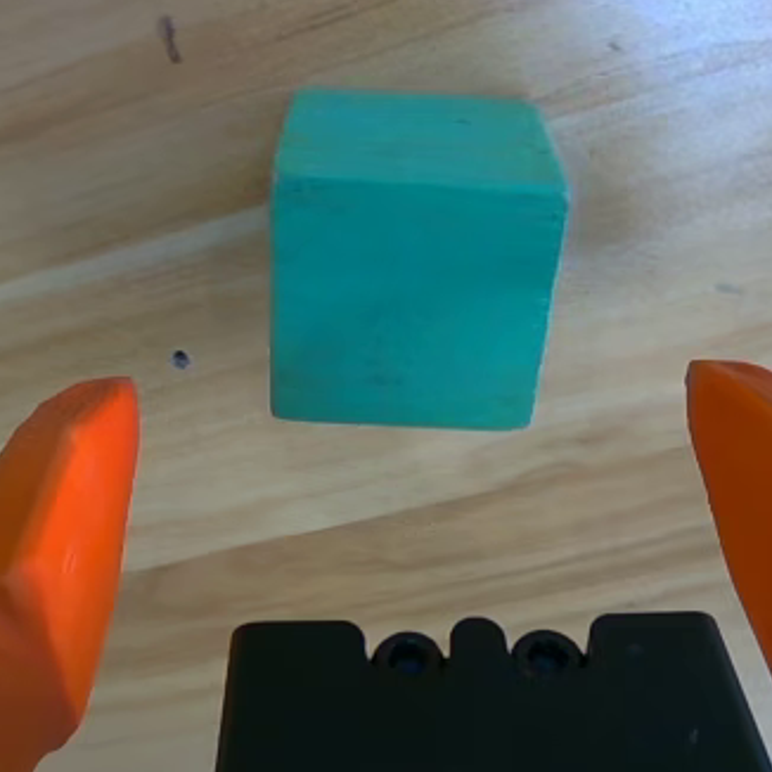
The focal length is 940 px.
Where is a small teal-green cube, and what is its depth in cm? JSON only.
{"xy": [420, 204], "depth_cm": 12.5}
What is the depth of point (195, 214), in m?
0.172
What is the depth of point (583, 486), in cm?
20.4
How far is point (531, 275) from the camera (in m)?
0.130
